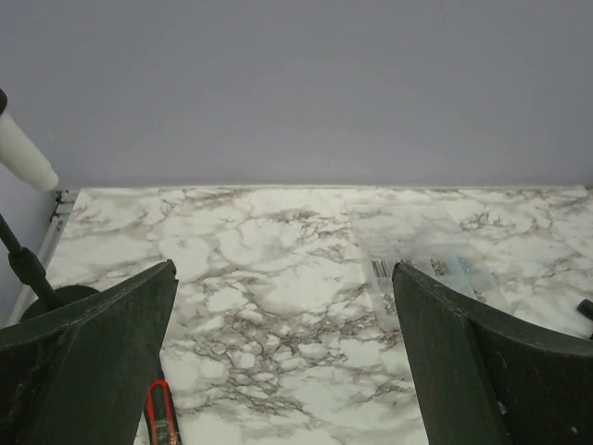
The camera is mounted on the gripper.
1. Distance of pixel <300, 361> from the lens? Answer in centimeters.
The depth is 48.4 cm.
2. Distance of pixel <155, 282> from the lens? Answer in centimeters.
The depth is 13.0 cm.
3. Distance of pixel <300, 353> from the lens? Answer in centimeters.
The depth is 49.1 cm.
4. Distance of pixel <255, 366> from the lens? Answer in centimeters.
The depth is 47.2 cm.
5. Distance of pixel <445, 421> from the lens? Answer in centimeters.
The depth is 9.7 cm.
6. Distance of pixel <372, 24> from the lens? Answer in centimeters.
The depth is 53.0 cm.
